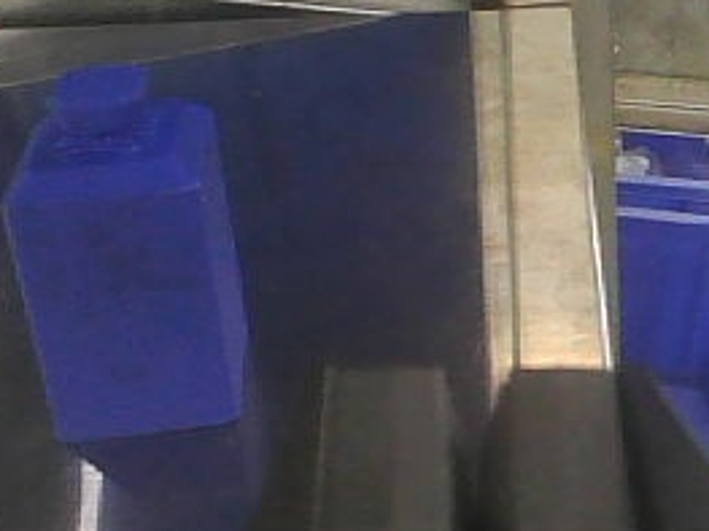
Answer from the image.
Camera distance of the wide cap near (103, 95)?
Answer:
approx. 33.1 centimetres
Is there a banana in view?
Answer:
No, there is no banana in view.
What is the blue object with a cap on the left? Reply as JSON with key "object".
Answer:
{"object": "bottle"}
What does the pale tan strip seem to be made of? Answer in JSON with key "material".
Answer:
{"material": "wood"}
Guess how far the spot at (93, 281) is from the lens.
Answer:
approx. 33.6 centimetres
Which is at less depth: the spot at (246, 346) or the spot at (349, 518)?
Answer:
the spot at (349, 518)
